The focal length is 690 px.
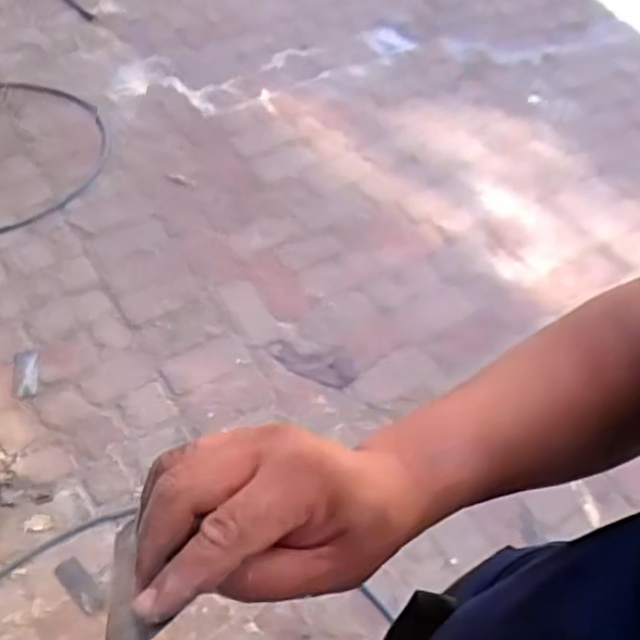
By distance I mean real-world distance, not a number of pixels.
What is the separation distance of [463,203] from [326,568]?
81.99 inches

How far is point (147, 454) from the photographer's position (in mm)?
1581

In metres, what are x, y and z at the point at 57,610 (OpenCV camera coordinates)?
(-0.562, 0.616, 1.341)

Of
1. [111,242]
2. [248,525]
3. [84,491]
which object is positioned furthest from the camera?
[111,242]

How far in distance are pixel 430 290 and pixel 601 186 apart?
765mm

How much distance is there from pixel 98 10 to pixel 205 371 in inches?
61.67

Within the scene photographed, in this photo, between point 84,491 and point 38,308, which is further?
point 38,308

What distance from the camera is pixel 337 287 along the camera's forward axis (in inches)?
78.14

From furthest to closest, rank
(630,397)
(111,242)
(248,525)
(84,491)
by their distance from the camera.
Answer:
(111,242)
(84,491)
(630,397)
(248,525)

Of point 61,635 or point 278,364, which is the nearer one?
point 61,635

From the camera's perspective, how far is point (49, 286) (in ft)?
5.925

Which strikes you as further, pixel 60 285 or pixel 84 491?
pixel 60 285

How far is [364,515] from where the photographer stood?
31.4cm

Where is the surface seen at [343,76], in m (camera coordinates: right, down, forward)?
(0.058, -0.789, 2.548)

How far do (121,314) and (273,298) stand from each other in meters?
0.408

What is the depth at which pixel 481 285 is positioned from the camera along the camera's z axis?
81.70 inches

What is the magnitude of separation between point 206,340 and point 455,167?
1.048m

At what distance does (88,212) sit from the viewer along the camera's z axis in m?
1.956

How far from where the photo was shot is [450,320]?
1.970 m

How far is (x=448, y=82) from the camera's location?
99.90 inches

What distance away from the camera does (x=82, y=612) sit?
1344 millimetres

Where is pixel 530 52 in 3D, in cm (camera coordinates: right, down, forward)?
(68.9, -87.4, 269.0)

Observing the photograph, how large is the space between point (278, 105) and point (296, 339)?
93.9 centimetres
